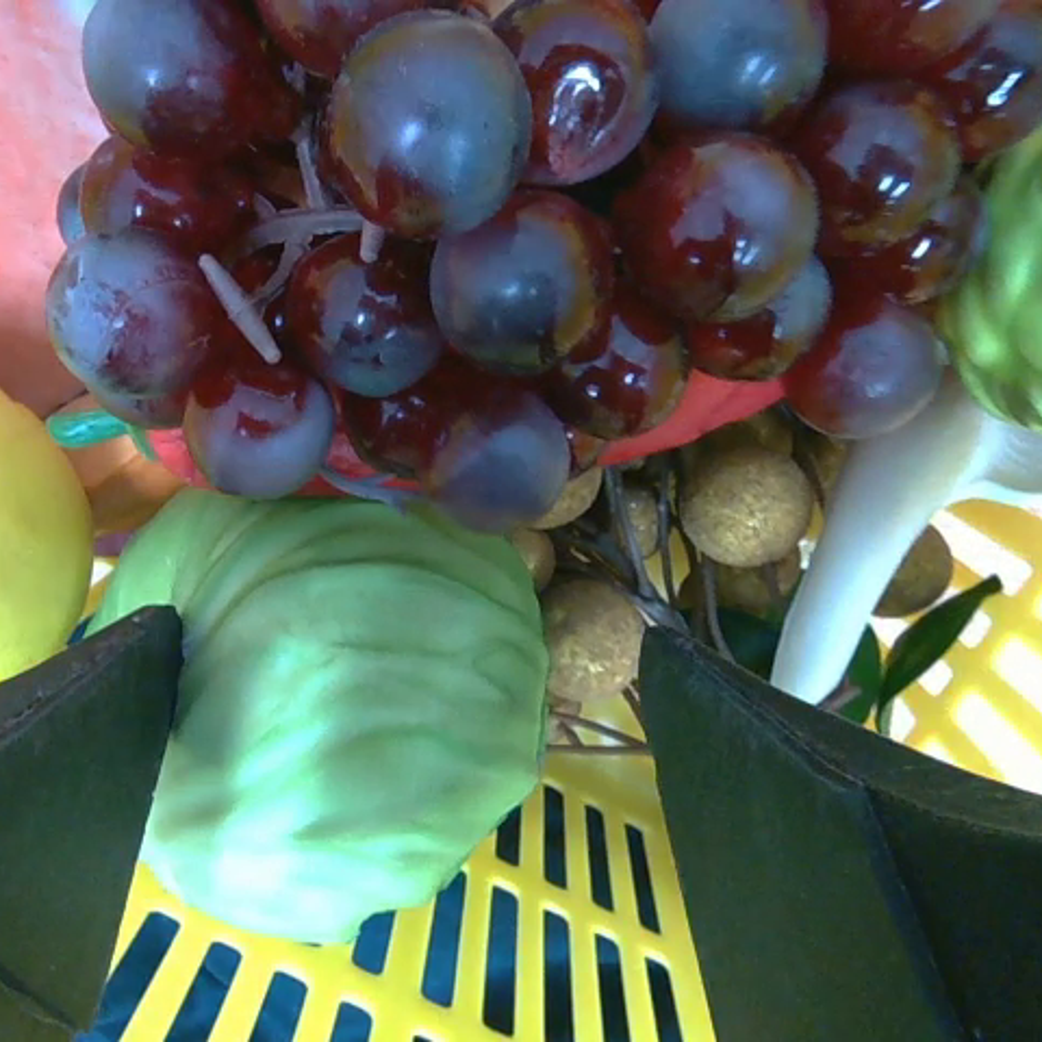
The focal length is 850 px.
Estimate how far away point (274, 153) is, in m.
0.109
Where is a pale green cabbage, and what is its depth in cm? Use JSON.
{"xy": [361, 721], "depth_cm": 13.2}
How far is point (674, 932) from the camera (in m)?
0.227
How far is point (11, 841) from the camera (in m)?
0.088
